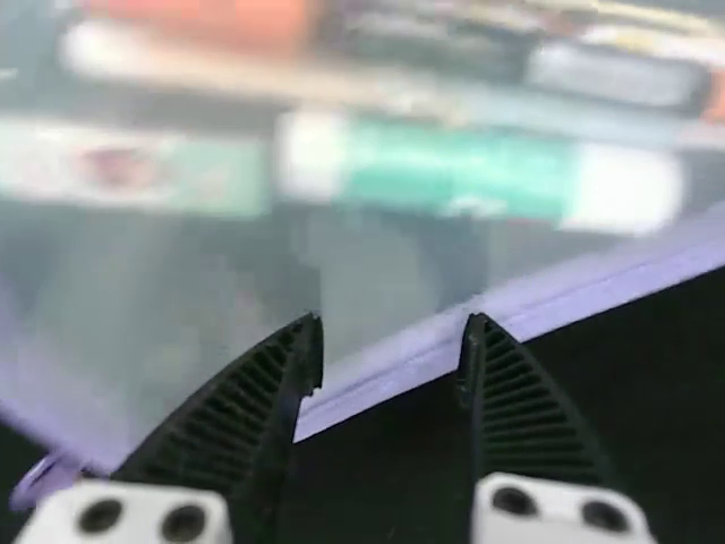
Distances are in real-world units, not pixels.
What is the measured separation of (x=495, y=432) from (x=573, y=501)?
0.019 m

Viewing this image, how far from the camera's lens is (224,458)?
9.0 centimetres

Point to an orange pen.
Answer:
(198, 15)

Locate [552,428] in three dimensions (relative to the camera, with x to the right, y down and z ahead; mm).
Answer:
(33, 28, 92)

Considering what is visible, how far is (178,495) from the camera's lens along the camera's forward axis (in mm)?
78

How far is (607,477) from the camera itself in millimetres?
83

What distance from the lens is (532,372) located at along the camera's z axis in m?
0.104

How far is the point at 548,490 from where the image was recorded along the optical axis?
3.07 inches

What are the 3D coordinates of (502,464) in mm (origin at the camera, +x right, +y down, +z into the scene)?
(22, 32, 87)

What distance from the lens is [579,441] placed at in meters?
0.090

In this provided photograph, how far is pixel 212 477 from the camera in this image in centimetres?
8.6

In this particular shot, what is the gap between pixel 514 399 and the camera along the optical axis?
0.327 feet
